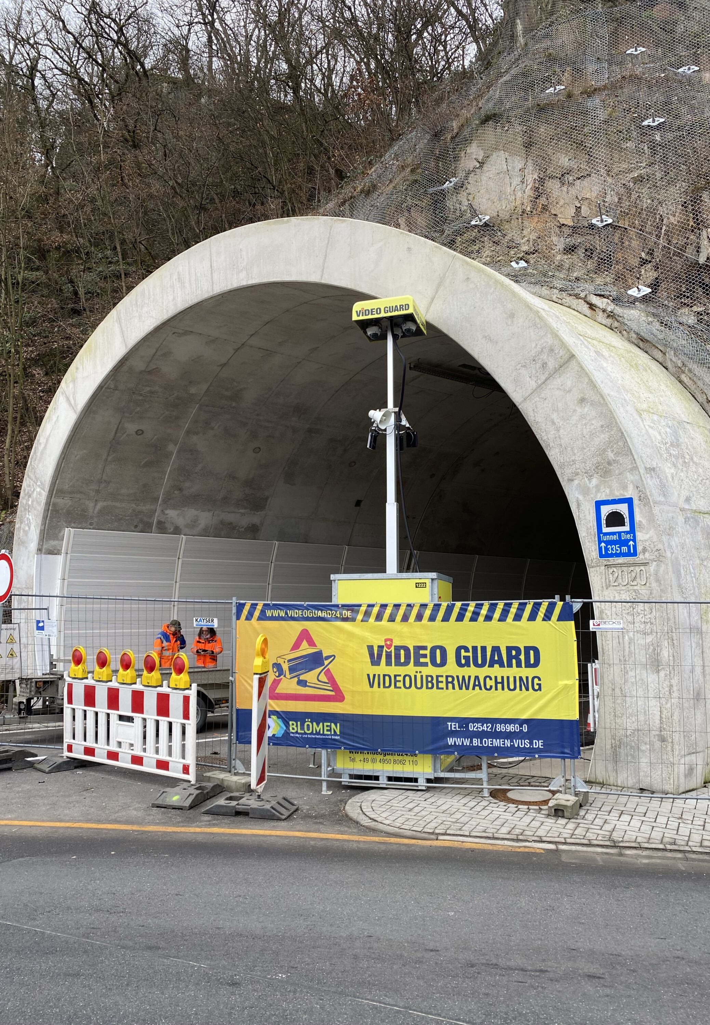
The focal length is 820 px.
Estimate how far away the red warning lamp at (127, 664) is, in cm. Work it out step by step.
Opposite edges: (127, 649), (126, 684)
Actual size ≈ 36.1 cm
Size in the image = √((127 - 126)² + (684 - 649)²) = 35 px
Depth = focal length · actual size / size in the image = 820 · 36.1 / 35 = 845.8 cm
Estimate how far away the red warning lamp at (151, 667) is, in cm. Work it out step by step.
Opposite edges: (151, 651), (151, 686)
Actual size ≈ 35.5 cm
Size in the image = 686 - 651 = 35 px
Depth = focal length · actual size / size in the image = 820 · 35.5 / 35 = 831.7 cm
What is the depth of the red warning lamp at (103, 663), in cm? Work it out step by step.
Opposite edges: (105, 648), (102, 681)
Actual size ≈ 35.7 cm
Size in the image = √((105 - 102)² + (681 - 648)²) = 33 px
Depth = focal length · actual size / size in the image = 820 · 35.7 / 33 = 887.1 cm
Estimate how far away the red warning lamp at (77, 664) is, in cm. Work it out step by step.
Opposite edges: (78, 645), (78, 679)
Actual size ≈ 36.4 cm
Size in the image = 679 - 645 = 34 px
Depth = focal length · actual size / size in the image = 820 · 36.4 / 34 = 877.9 cm
